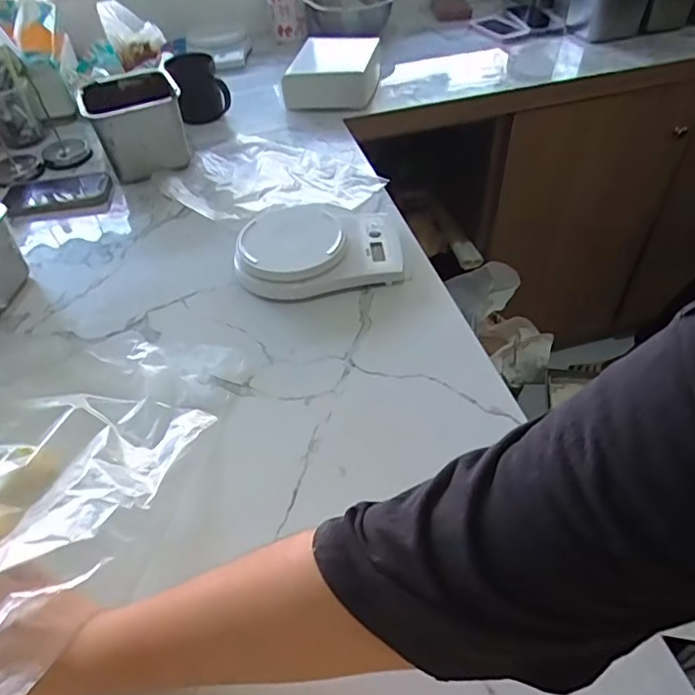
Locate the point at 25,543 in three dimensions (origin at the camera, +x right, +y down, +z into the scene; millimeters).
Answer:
(-220, 134, 363)

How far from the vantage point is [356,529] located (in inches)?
10.71

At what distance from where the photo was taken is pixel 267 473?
0.45 meters

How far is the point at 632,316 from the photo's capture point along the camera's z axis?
1.47 m

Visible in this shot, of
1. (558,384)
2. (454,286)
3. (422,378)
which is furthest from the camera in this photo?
(454,286)

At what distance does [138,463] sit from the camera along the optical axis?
1.452 feet

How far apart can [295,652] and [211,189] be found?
0.64 metres

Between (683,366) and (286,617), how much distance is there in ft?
0.71

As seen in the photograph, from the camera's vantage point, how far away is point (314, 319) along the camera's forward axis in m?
0.56

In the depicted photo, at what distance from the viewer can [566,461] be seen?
219mm

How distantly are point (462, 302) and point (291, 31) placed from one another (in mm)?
717

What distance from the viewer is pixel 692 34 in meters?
1.05

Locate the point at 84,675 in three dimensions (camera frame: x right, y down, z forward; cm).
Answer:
(-15.7, 19.6, 31.8)

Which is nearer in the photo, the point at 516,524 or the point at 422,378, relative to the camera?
the point at 516,524

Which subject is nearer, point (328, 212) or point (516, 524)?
point (516, 524)

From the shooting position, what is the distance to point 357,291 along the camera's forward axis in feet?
1.93

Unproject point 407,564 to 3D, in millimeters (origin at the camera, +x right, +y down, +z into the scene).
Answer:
(28, 100, 246)

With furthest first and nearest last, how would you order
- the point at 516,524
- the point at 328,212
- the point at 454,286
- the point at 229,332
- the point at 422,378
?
the point at 454,286, the point at 328,212, the point at 229,332, the point at 422,378, the point at 516,524

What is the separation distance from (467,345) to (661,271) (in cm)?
105.6

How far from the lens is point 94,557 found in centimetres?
37.6

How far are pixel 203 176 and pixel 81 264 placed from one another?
23.0cm

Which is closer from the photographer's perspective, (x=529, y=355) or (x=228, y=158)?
(x=228, y=158)

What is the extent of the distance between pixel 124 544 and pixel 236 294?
30.3 cm
